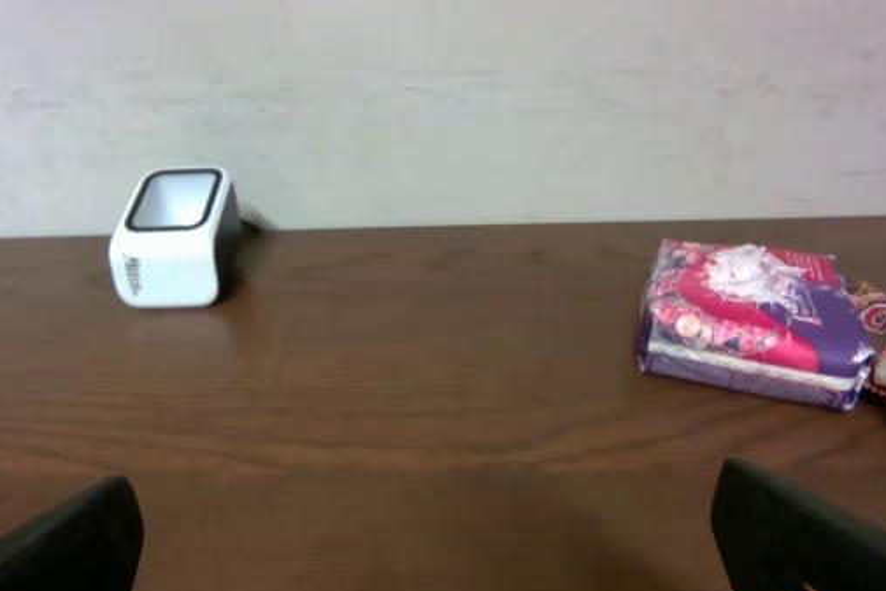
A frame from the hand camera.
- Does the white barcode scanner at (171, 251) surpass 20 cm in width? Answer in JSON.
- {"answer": false}
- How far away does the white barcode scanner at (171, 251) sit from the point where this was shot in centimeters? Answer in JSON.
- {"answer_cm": 44.6}
